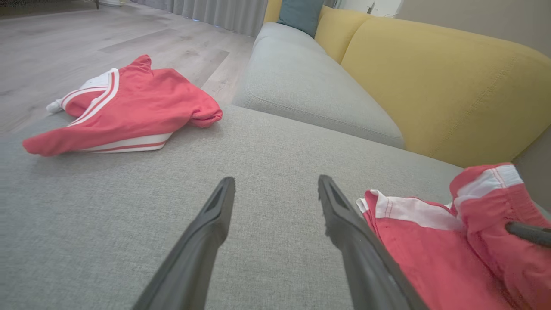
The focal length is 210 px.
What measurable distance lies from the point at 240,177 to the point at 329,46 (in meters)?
1.895

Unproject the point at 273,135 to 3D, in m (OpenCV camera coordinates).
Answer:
(-0.002, -0.046, 0.348)

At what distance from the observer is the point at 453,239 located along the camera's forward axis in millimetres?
238

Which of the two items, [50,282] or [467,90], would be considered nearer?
[50,282]

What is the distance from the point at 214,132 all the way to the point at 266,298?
22.7 cm

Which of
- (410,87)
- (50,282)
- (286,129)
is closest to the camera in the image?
(50,282)

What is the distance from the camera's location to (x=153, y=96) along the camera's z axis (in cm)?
28.0

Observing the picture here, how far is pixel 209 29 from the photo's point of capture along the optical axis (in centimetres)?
287.6

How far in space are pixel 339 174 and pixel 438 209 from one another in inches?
5.04

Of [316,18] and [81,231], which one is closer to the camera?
[81,231]

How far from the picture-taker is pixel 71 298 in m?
0.132

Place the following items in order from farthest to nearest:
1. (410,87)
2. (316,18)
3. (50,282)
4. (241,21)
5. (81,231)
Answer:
(241,21)
(316,18)
(410,87)
(81,231)
(50,282)

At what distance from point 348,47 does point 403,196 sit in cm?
143.1

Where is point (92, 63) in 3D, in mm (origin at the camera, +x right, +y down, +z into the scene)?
(-1068, -587, 1177)

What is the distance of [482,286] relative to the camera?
0.654 ft

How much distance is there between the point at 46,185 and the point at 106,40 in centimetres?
191.8

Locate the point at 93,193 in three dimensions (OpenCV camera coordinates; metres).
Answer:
(-0.167, 0.027, 0.188)

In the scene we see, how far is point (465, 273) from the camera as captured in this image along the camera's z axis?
0.207 metres

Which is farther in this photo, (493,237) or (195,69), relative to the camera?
(195,69)

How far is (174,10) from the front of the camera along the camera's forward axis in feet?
10.018

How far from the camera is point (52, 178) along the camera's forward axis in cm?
18.9

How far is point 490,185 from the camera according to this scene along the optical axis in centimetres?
19.9

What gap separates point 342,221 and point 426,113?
0.777 m
